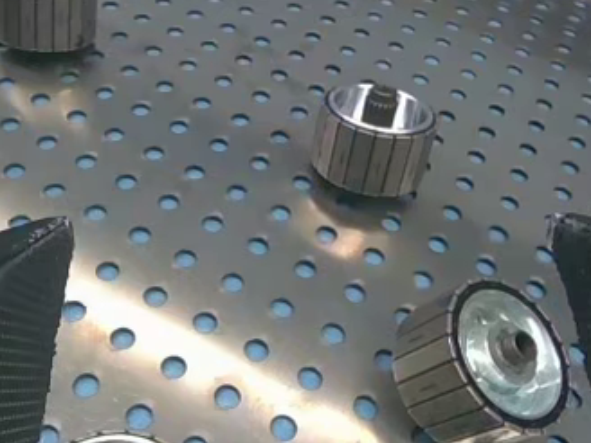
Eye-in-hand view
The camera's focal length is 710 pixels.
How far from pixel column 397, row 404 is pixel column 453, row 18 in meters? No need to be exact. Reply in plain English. Pixel column 453, row 18 and pixel column 397, row 404 sit about 0.21 m from each other.
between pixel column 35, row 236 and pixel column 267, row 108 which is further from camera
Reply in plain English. Comparing pixel column 267, row 108 and pixel column 35, row 236, the more distant object is pixel column 267, row 108.
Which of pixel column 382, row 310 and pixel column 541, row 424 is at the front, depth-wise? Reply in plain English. Comparing pixel column 382, row 310 and pixel column 541, row 424, the smaller distance from the camera belongs to pixel column 541, row 424.
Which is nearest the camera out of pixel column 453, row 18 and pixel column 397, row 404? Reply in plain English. Of pixel column 453, row 18 and pixel column 397, row 404, the lower depth value goes to pixel column 397, row 404.
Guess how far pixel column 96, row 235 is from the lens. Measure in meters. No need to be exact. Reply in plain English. The z-distance from the camera to pixel column 96, row 235 is 0.22 m.
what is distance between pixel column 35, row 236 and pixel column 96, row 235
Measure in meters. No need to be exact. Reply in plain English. As the crow flies, pixel column 35, row 236 to pixel column 96, row 235 is 0.13 m.
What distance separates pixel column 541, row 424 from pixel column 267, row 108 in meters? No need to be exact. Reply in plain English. Pixel column 541, row 424 and pixel column 267, row 108 sit about 0.15 m from each other.
